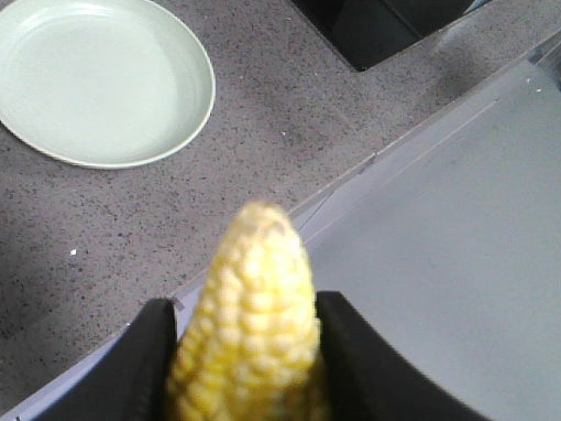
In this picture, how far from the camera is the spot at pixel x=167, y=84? Approximately 19.4 inches.
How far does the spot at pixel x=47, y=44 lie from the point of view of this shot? 18.3 inches, roughly.
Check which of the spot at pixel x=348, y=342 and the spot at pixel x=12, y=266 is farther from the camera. Looks like the spot at pixel x=12, y=266.
